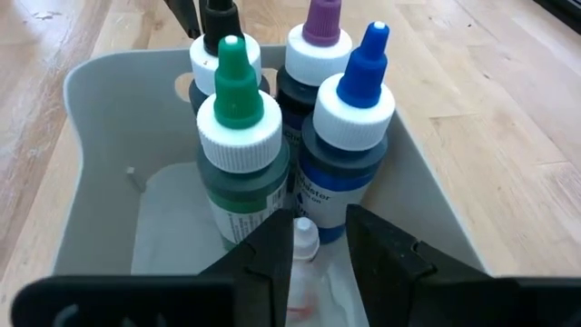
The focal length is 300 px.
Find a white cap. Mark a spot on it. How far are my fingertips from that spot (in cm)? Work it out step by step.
Where the fingertips would meet: at (321, 214), depth ≈ 10.9 cm
White cap: at (349, 126), depth ≈ 10.0 cm
Forward = object depth − fingertip depth = 10.0 − 10.9 = -0.9 cm
Right of the fingertips ≈ 0.9 cm
Down from the fingertips ≈ -3.1 cm
Straight-line distance = √(forward² + right² + down²) = √((-0.9)² + 0.9² + (-3.1)²) = 3.4 cm
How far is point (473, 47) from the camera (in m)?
0.320
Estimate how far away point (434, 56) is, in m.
0.304
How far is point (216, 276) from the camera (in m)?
0.037
